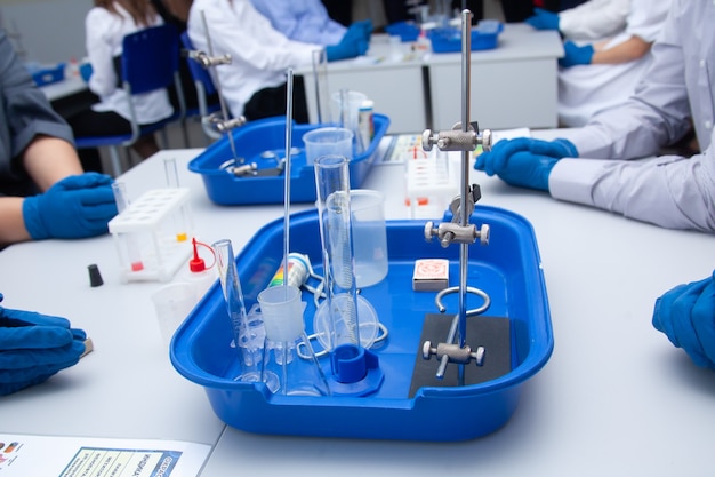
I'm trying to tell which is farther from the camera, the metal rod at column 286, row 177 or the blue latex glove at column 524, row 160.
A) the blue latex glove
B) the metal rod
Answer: A) the blue latex glove
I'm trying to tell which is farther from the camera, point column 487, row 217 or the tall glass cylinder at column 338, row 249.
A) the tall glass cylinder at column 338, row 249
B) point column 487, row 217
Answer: B) point column 487, row 217
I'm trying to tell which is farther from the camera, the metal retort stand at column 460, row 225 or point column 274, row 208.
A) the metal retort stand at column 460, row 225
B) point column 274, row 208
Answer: B) point column 274, row 208
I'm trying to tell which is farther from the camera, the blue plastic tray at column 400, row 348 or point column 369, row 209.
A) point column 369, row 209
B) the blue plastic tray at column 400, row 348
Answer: A) point column 369, row 209
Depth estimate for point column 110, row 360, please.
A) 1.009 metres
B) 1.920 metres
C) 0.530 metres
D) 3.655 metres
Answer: A) 1.009 metres
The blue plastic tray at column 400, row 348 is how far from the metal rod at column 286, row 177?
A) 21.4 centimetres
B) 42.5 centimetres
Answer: A) 21.4 centimetres
